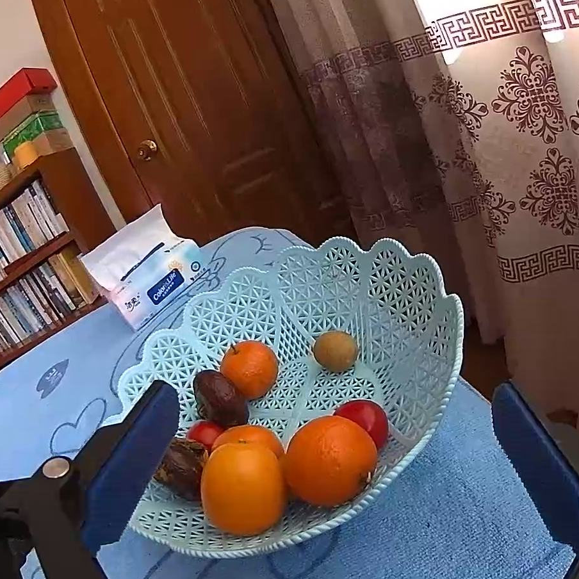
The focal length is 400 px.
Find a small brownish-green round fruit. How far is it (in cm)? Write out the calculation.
Location: (334, 350)
Edges: (312, 351), (357, 351)
Span in pixels = 357 - 312 = 45 px
Real span ~ 2.8 cm
Depth = focal length * real span / span in pixels = 400 * 2.8 / 45 = 24.9 cm
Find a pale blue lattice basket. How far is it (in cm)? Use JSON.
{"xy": [384, 295], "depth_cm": 24.8}
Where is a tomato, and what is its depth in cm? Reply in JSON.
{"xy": [366, 414], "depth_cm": 17.9}
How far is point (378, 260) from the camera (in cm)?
25.1
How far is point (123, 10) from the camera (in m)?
0.989
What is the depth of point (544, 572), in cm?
10.0
